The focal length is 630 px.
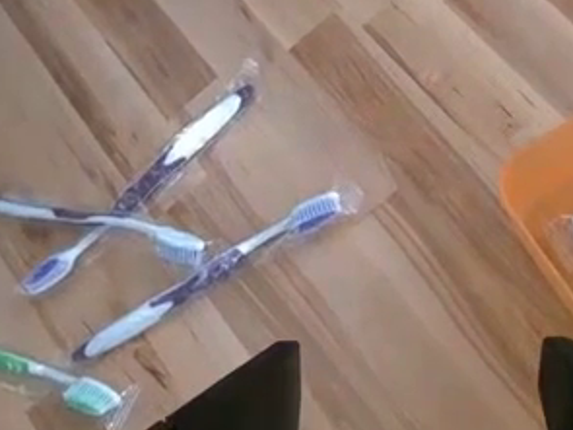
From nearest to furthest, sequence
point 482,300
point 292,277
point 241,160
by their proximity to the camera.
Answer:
point 482,300
point 292,277
point 241,160

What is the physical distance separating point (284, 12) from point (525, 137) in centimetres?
17.4

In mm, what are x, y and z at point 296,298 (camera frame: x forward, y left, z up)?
(359, -7, -48)

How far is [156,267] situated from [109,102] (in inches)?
4.74

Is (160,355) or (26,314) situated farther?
(26,314)

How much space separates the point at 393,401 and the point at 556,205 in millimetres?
137

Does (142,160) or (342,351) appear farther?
(142,160)

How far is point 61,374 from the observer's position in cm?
39.3

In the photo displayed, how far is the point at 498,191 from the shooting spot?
0.338 m

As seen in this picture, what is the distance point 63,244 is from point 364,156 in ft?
0.651

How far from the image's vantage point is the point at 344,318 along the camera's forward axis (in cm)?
34.7

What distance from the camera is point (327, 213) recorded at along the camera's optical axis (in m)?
0.367

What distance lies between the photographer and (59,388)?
390 millimetres

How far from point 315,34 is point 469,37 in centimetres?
9.5

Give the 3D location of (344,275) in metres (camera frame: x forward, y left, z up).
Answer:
(0.353, -0.034, -0.034)

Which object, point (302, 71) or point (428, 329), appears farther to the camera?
point (302, 71)

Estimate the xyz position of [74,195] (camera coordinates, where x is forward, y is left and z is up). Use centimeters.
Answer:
(42.5, 13.3, 1.2)

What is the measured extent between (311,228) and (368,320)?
0.063 m

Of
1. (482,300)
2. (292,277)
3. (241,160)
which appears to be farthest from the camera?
(241,160)

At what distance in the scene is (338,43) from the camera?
0.395 metres

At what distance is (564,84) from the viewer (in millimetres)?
342

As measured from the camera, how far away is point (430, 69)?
37.1 cm

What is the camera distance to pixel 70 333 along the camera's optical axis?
39.8 centimetres
